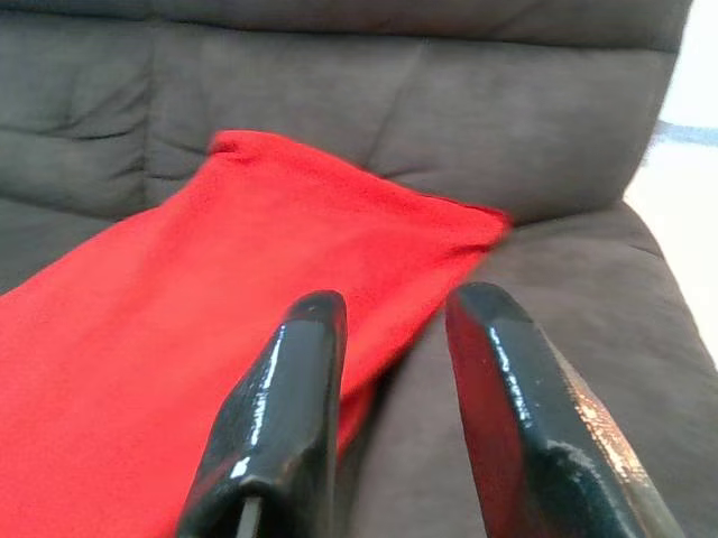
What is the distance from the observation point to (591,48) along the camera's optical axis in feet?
1.65

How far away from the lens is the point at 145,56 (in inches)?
26.97

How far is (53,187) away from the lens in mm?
777

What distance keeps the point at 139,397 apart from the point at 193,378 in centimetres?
3.6

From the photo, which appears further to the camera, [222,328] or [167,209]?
[167,209]

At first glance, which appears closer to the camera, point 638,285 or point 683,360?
point 683,360

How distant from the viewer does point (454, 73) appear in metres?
0.54

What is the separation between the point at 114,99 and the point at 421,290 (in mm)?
589

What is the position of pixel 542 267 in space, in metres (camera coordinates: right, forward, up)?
(0.186, 0.462, -0.004)

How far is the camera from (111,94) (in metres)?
0.71

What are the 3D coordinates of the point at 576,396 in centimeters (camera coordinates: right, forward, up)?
(3.0, 6.2, -1.8)

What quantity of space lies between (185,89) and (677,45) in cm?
62.4

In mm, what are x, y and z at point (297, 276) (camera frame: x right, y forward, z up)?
(-57, 422, -12)

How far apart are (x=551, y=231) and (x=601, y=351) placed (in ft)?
0.70

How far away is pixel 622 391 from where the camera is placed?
314 millimetres

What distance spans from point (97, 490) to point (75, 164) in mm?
668

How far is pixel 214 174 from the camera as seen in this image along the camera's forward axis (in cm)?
54.8

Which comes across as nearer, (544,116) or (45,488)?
(45,488)

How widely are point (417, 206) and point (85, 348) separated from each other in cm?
36.4

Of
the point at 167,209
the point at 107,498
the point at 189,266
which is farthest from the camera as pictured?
the point at 167,209

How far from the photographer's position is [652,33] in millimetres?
491

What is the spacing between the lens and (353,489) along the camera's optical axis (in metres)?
0.33

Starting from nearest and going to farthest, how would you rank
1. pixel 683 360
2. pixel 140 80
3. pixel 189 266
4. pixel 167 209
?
pixel 683 360 → pixel 189 266 → pixel 167 209 → pixel 140 80
